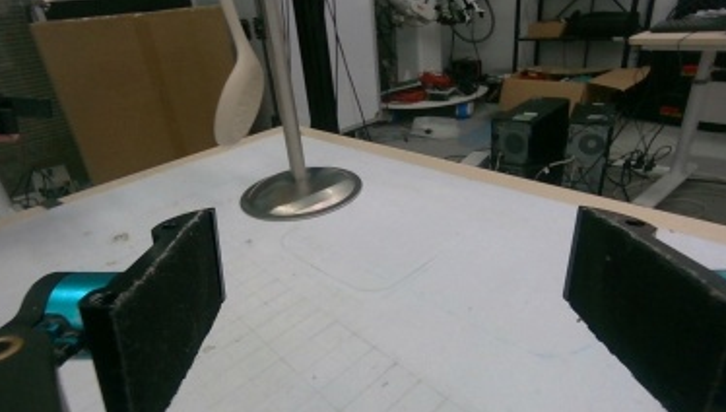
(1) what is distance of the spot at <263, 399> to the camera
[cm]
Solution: 24.5
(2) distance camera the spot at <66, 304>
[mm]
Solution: 66
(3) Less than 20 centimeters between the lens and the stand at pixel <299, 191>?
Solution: No
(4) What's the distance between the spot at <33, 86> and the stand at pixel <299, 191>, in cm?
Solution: 244.8
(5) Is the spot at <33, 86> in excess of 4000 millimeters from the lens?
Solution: No
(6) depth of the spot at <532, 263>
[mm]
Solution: 339
